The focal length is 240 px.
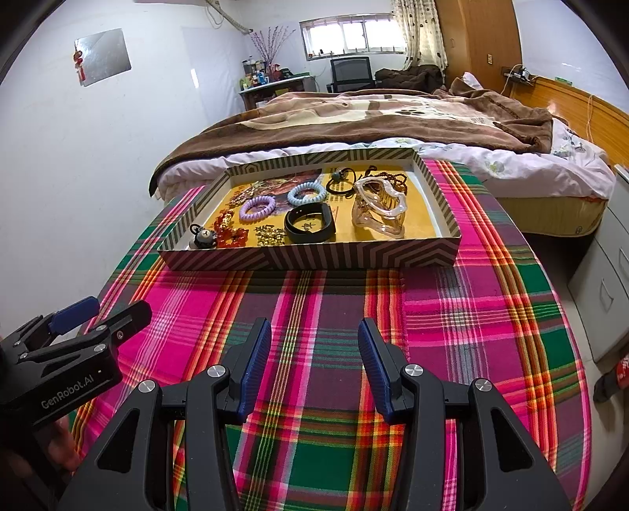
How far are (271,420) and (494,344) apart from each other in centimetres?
17.3

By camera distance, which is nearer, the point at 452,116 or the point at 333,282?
the point at 333,282

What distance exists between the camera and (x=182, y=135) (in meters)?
1.475

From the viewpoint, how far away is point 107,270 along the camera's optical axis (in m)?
1.021

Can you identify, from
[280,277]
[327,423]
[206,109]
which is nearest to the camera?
[327,423]

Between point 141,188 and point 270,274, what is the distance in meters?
1.521

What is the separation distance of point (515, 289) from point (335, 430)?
0.196 m

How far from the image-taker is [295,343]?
179mm

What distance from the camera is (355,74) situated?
199.0cm

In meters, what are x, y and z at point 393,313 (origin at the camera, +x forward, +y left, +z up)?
(0.180, -0.063, -0.039)

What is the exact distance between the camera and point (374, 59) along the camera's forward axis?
6.076 feet

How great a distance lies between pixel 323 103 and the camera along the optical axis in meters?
1.137

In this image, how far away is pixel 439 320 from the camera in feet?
0.548

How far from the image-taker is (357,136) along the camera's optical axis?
0.644 m

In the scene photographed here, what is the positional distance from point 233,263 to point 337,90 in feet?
8.726

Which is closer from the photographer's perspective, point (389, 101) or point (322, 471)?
point (322, 471)

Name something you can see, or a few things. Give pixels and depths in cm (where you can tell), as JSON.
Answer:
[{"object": "blue coil band", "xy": [307, 194]}, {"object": "striped shallow box", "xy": [314, 258], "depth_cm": 21.6}, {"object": "black wristband", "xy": [310, 225]}, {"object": "red bead bracelet", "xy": [228, 232]}, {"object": "purple coil band", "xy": [258, 208]}, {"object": "bear hair tie", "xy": [203, 235]}]

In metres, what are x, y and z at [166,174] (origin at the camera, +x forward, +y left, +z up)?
(0.734, 0.540, 0.330)
